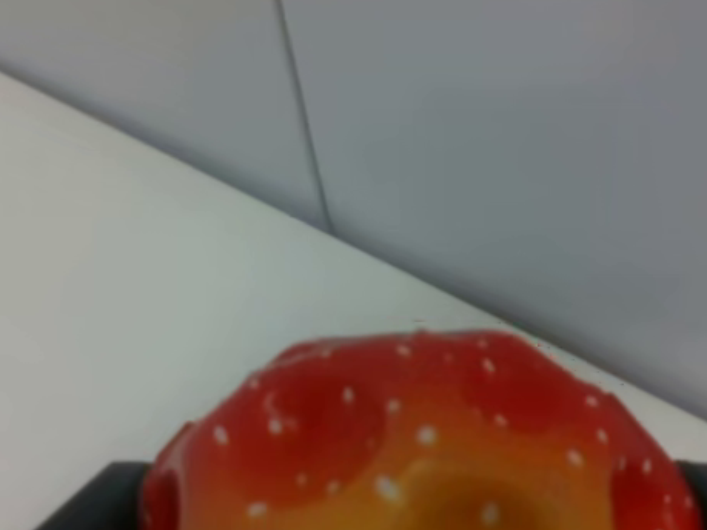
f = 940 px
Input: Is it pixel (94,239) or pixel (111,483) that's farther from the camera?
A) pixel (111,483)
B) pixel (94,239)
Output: B) pixel (94,239)
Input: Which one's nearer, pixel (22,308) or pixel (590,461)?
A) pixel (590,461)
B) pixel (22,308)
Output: A) pixel (590,461)
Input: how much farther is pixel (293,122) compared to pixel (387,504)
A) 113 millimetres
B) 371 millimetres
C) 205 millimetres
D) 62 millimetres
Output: C) 205 millimetres
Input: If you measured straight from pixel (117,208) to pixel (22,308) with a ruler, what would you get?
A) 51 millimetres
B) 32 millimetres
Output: A) 51 millimetres
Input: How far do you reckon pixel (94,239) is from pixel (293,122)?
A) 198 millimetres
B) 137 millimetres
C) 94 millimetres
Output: C) 94 millimetres
